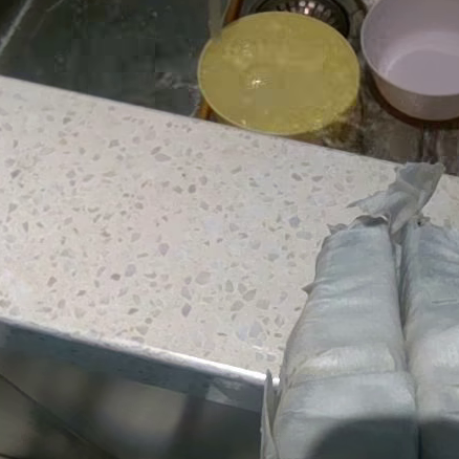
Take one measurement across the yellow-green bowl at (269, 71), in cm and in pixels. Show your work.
Actual size ≈ 12.2 cm
Opposite edges: (199, 62), (359, 83)
Size in pixels = √((359 - 199)² + (83 - 62)²) = 161 px
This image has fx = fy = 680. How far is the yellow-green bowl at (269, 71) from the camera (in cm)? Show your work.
Distance = focal length × actual size / size in pixels = 680 × 12.2 / 161 = 51.5 cm
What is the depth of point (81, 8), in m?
0.580
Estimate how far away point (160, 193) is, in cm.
25.6
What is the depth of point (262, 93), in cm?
49.9
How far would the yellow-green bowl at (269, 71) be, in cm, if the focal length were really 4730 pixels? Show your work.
Distance = focal length × actual size / size in pixels = 4730 × 12.2 / 161 = 358.4 cm
